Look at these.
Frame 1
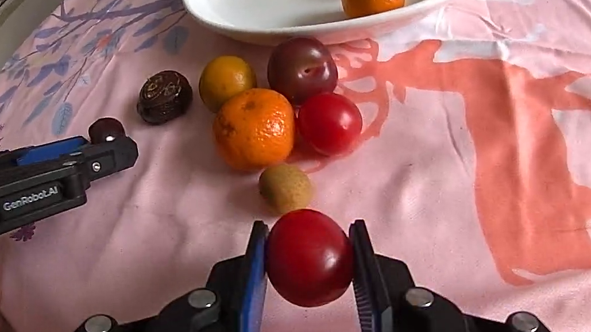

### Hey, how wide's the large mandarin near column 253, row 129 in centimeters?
4.0 cm

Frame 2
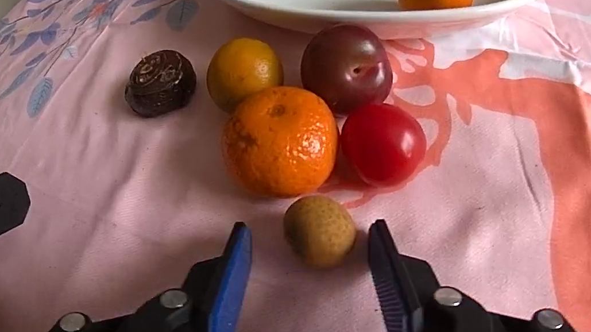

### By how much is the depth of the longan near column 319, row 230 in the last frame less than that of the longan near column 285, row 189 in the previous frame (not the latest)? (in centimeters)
4.7 cm

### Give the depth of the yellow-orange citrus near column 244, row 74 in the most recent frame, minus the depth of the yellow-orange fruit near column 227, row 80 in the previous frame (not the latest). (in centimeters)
-4.9 cm

